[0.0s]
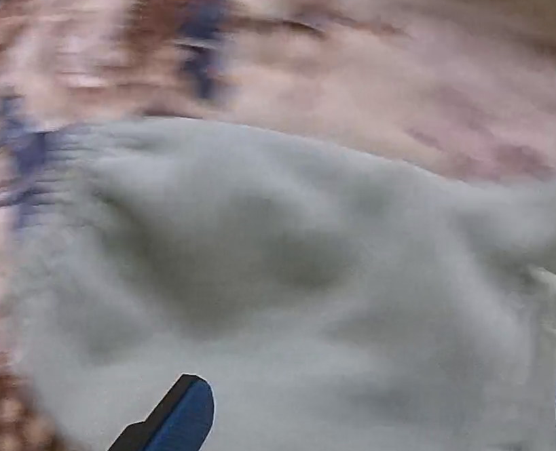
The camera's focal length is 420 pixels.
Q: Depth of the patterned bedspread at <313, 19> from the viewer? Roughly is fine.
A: 10 in
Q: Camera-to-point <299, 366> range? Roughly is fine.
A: 8 in
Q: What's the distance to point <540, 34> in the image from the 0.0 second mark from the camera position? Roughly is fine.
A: 10 in
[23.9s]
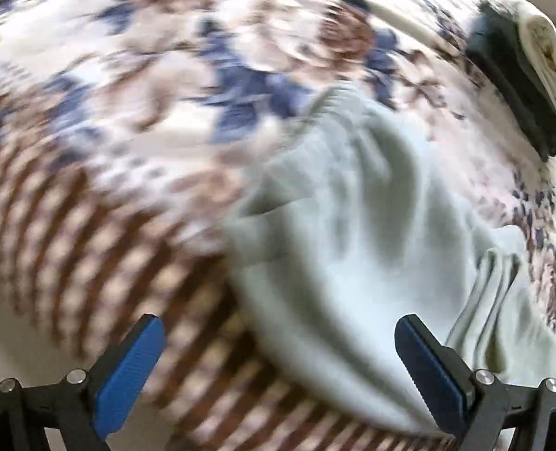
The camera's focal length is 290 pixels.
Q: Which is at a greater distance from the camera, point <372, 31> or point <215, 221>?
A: point <372, 31>
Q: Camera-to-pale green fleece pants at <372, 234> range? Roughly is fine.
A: 8 in
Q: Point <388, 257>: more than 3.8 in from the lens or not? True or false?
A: true
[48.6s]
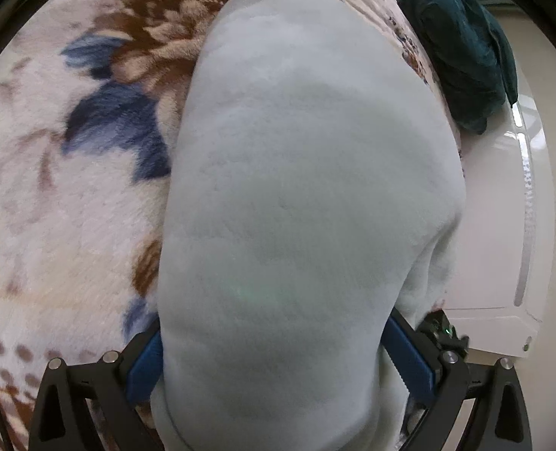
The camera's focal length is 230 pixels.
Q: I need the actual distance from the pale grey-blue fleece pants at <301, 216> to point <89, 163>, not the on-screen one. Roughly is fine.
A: 4 in
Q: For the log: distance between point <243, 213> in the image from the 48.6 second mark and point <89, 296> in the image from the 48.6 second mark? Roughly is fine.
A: 3 in
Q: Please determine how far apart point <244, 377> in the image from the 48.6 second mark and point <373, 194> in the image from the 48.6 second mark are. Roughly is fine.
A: 3 in
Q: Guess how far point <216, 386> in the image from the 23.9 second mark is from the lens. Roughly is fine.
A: 8 in
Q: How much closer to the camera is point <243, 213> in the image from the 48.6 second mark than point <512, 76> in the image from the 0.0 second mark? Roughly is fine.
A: 7 in
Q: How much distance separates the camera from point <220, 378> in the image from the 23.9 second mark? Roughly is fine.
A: 8 in
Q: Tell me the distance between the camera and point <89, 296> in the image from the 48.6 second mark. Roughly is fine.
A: 3 in
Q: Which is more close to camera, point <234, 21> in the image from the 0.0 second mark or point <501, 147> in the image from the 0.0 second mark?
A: point <501, 147> in the image from the 0.0 second mark
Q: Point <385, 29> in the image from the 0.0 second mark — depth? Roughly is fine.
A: 10 in
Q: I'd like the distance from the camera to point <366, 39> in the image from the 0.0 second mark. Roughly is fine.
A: 10 in
